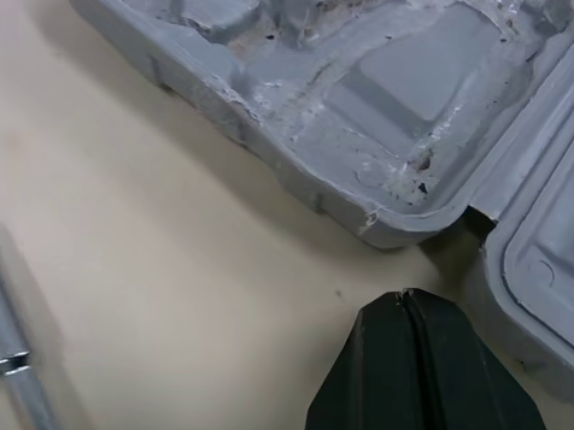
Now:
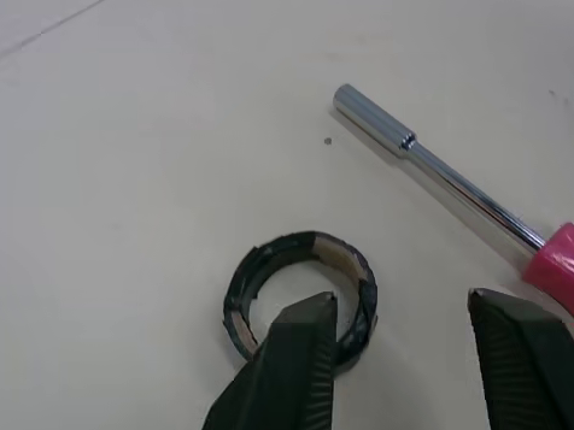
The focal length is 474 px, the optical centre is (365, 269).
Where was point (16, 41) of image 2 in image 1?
out of view
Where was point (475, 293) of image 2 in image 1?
on the gripper
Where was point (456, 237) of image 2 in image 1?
out of view
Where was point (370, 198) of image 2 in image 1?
out of view
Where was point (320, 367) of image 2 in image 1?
on the gripper
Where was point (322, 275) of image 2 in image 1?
out of view
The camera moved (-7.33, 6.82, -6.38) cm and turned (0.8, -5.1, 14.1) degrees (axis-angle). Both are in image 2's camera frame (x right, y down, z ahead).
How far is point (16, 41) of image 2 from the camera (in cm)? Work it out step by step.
Same point in image 1: out of view, so can't triangulate
Depth by eye ≈ 21.0 cm
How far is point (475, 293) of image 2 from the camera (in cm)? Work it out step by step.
Same point in image 1: it moves with the camera, so can't triangulate
Depth by eye ≈ 9.9 cm
